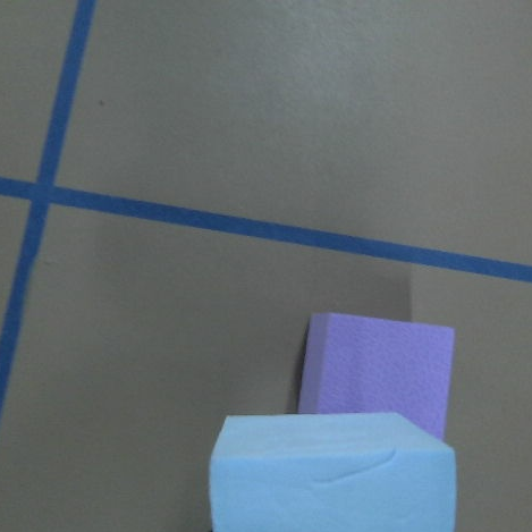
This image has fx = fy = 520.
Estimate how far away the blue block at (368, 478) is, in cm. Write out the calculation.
Actual span ≈ 6.2 cm
Endpoints: (210, 478), (455, 478)
Apparent span = 455 - 210 = 245 px
Depth = focal length * actual span / apparent span = 520 * 6.2 / 245 = 13.2 cm
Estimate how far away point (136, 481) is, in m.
0.294
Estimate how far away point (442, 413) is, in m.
0.252
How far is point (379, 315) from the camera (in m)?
0.315
